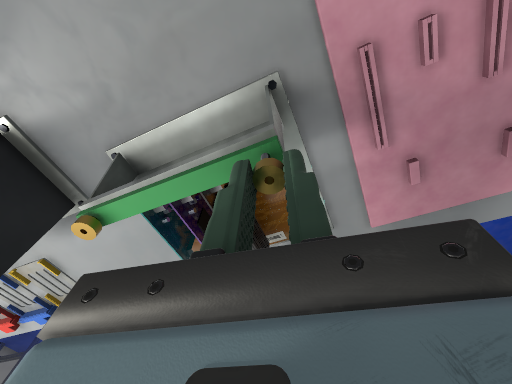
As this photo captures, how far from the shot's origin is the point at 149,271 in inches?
2.82

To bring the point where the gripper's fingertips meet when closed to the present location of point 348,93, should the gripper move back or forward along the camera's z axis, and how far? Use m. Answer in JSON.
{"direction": "forward", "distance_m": 0.081}

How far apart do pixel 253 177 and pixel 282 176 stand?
0.054ft

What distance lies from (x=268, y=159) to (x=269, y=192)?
0.019 metres

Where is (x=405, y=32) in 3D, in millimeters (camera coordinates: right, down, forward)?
(123, -131, 204)

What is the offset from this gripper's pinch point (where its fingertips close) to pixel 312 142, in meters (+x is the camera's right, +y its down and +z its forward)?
(0.053, -0.040, 0.117)

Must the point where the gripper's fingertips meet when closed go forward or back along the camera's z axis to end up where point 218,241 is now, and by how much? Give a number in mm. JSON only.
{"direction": "back", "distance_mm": 59}

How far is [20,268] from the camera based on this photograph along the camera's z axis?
1.362 ft

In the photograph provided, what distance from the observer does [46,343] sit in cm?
6.0

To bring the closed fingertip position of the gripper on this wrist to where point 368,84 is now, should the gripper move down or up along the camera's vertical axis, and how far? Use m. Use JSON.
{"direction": "up", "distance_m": 0.082}

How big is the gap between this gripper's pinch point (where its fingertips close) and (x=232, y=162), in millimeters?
35

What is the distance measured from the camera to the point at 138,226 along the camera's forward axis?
0.352 metres

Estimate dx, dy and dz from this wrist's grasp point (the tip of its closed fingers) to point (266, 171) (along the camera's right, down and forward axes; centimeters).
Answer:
(-0.2, 0.2, -1.3)

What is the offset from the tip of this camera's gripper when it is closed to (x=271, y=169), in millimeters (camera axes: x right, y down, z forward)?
(0, 1, -14)

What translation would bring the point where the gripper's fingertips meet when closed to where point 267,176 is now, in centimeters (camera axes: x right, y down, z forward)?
(-0.2, 0.5, -1.1)

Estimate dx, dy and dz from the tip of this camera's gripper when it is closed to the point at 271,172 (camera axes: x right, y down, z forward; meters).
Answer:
(0.001, 0.003, -0.013)

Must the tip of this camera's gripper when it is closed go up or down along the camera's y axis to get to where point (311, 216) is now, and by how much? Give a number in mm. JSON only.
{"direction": "down", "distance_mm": 23}

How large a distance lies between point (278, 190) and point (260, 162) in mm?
19

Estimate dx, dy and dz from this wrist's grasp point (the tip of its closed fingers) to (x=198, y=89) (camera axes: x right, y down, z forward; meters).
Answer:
(-0.064, -0.086, 0.091)

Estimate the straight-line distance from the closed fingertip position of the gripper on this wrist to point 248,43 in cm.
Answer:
13.5
